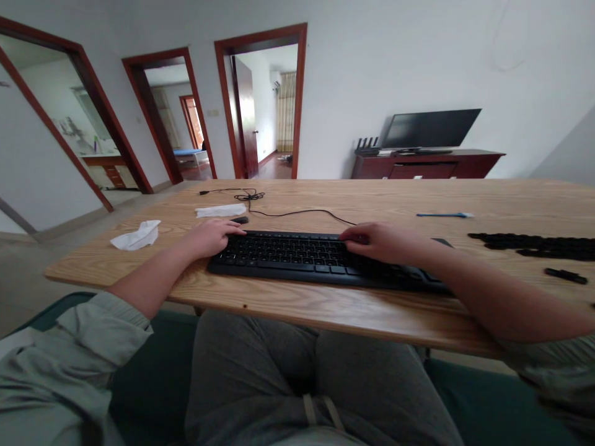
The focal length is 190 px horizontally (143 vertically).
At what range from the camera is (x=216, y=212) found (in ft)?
1.703

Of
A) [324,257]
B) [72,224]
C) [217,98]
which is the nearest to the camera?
[324,257]

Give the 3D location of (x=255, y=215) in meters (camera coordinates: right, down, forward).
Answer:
(-0.116, -0.026, 0.515)

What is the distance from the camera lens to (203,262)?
32.1 cm

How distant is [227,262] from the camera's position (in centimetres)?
32.7

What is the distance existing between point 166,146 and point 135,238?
9.845 feet

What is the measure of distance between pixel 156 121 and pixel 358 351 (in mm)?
3519

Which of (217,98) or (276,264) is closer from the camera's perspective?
(276,264)

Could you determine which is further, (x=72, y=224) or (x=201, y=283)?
(x=72, y=224)

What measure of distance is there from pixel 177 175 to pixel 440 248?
3490mm

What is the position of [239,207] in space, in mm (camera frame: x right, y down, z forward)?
(-175, -63, 551)

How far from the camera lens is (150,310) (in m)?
0.223

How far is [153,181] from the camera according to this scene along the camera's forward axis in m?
2.491

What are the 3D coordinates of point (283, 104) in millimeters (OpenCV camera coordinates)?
(-383, -4156, 5083)

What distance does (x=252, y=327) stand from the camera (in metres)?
0.458

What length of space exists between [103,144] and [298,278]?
408.0 cm

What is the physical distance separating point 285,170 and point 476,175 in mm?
3121

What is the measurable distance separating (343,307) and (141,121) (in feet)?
10.633

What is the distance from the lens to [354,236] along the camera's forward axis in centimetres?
37.9

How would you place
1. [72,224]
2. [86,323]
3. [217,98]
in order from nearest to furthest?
[86,323], [72,224], [217,98]

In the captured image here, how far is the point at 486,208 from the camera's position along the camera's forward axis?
2.042ft

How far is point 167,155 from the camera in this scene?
8.149 feet

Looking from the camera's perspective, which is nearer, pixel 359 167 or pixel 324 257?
pixel 324 257
